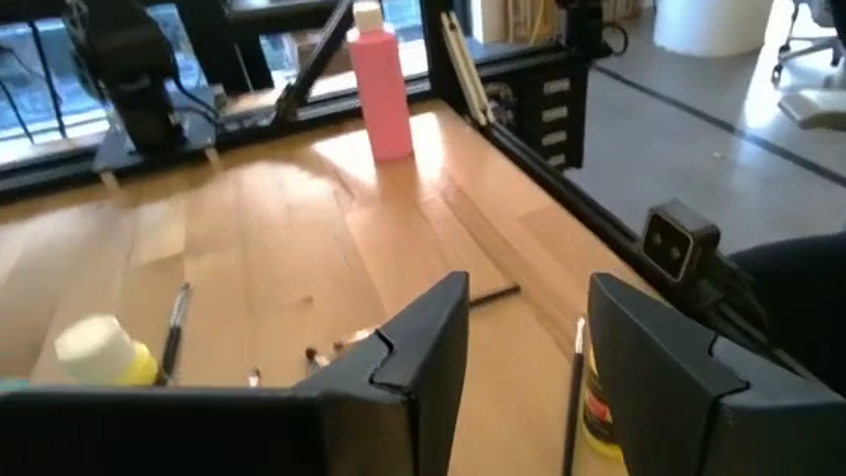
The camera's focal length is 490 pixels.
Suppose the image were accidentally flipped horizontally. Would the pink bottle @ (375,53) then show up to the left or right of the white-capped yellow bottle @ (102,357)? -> left
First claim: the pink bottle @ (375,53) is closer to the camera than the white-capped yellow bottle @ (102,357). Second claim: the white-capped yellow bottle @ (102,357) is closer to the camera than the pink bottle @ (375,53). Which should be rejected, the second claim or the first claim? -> the first claim
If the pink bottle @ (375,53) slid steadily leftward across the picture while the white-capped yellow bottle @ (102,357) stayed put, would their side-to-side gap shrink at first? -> yes
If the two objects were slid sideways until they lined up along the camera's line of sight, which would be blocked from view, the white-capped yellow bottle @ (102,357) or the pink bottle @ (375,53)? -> the pink bottle
